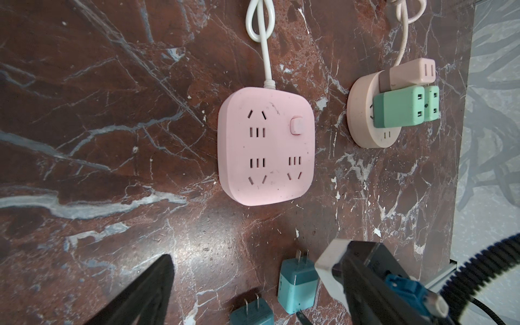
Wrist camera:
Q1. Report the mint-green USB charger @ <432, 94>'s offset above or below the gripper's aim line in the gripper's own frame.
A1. up: 5.7 centimeters

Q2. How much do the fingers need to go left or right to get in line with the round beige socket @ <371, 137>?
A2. right: 15.5 centimeters

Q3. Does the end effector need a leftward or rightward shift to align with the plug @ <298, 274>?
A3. right

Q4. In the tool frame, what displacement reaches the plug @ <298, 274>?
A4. right: 4.5 centimeters, down: 10.4 centimeters and forward: 6.4 centimeters

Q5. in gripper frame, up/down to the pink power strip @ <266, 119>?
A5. up: 4.7 centimeters

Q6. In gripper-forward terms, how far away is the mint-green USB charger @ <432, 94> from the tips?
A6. 17.3 centimeters

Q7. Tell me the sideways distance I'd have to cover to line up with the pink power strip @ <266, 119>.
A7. right: 0.9 centimeters

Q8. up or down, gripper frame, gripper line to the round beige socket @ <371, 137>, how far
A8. up: 0.5 centimeters

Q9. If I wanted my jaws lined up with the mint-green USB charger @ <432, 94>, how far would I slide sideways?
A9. right: 21.8 centimeters

